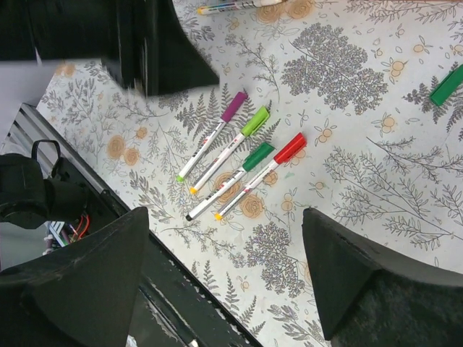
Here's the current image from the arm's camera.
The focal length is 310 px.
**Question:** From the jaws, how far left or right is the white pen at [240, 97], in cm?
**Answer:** 1.6 cm to the right.

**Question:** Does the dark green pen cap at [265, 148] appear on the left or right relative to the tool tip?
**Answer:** Right.

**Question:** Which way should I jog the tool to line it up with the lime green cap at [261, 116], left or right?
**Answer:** Right.

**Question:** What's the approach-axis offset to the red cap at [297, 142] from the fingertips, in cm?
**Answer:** 16.8 cm.

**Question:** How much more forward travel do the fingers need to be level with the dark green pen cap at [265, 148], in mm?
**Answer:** 176 mm.

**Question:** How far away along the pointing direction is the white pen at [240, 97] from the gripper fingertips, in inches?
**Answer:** 9.7 in.

